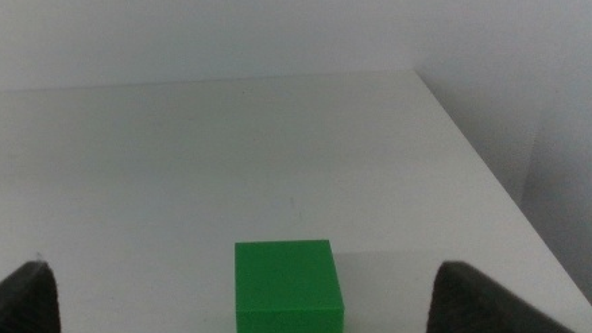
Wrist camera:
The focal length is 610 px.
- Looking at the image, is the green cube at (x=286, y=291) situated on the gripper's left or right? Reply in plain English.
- Confirmed: right.
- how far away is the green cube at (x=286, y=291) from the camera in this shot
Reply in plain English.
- 29.6 centimeters or so.
